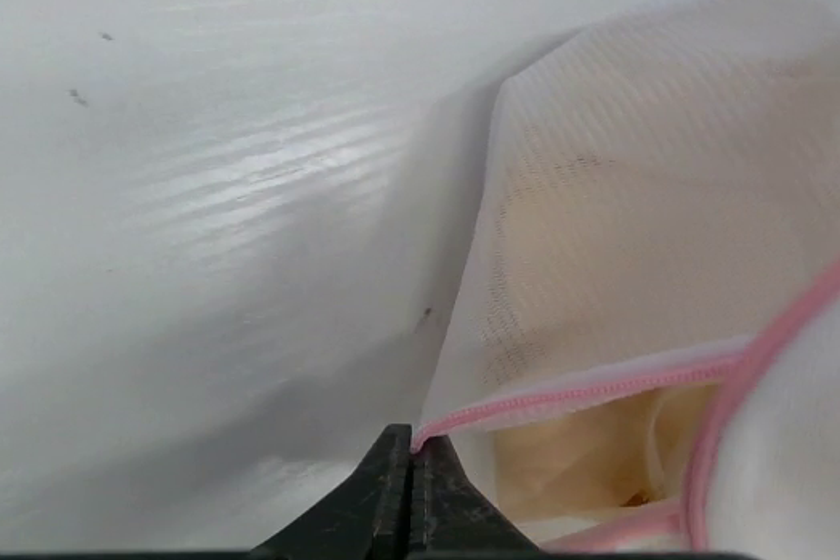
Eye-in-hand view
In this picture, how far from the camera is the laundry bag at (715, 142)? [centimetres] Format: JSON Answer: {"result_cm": 19.9}
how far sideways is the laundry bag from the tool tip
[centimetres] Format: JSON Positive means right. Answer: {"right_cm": 9.4}
